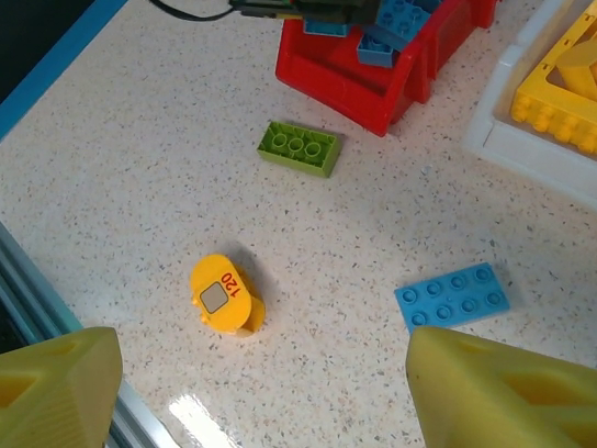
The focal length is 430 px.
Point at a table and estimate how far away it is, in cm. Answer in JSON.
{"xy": [123, 141], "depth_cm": 46.8}
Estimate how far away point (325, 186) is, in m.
0.36
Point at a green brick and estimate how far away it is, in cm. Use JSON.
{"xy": [300, 148], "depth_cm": 36.0}
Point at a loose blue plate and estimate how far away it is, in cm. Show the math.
Position in the image: (452, 297)
Edge pixels: (403, 314), (500, 285)
Span in pixels = √((500 - 403)² + (314 - 285)²) = 101 px
Real span ≈ 6.4 cm
Depth = focal length · real span / span in pixels = 430 · 6.4 / 101 = 27.2 cm
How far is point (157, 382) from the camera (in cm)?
34.2
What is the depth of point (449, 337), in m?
0.08
